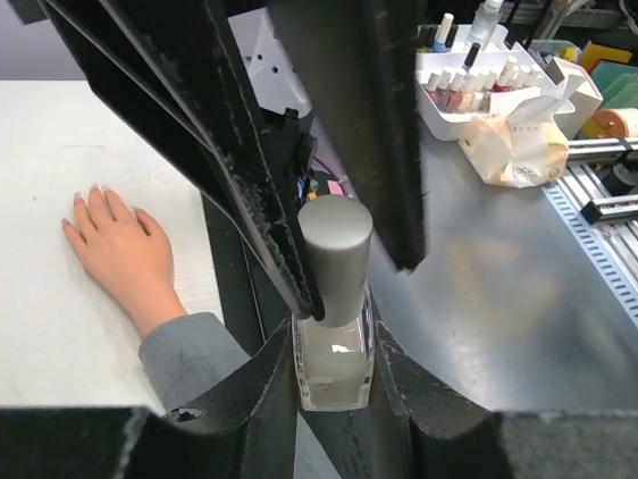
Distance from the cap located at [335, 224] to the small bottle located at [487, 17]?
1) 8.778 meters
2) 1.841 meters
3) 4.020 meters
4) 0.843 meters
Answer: 4
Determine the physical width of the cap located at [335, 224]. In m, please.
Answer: 0.012 meters
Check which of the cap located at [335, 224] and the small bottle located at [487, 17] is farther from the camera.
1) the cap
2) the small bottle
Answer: 2
